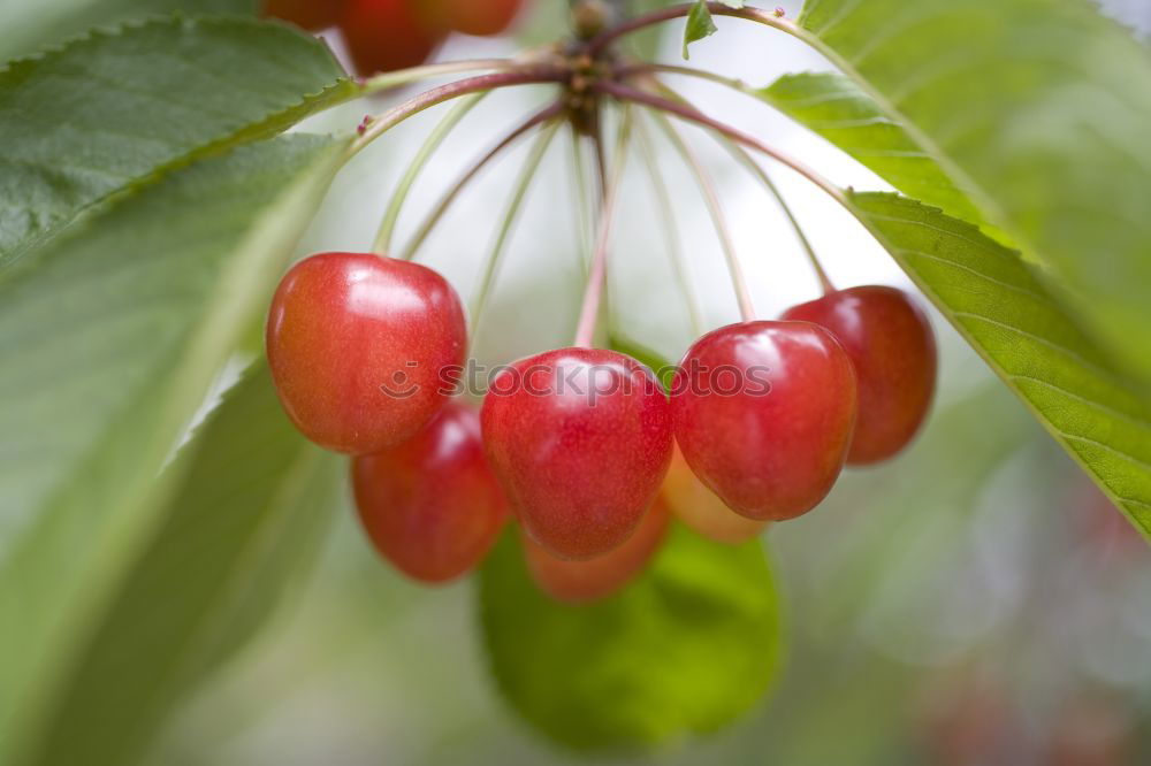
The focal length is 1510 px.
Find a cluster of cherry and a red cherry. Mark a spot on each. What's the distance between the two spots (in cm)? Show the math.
Cluster of cherry: pixel (585, 423), depth ≈ 15.1 cm
Red cherry: pixel (578, 445), depth ≈ 15.1 cm
Difference in the image plane ≈ 0.2 cm
Depth difference = 15.1 - 15.1 = 0.0 cm
Distance = √(difference in the image plane² + depth difference²) = √(0.2² + 0.0²) = 0.2 cm
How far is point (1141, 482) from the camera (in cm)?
15.4
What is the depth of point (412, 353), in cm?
15.6
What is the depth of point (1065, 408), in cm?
15.5
